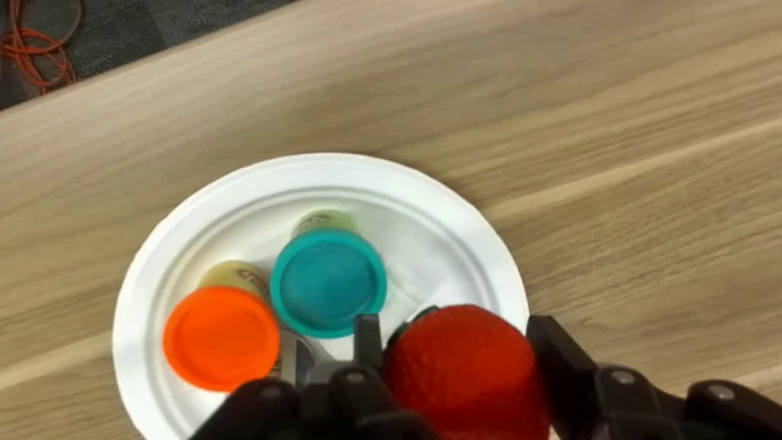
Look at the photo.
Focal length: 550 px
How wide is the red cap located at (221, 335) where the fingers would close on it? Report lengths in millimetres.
50 millimetres
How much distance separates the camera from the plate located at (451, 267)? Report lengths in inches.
11.6 inches
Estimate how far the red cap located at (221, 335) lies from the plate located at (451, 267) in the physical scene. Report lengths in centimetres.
12.6 centimetres
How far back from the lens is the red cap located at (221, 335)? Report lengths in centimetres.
24.6 centimetres
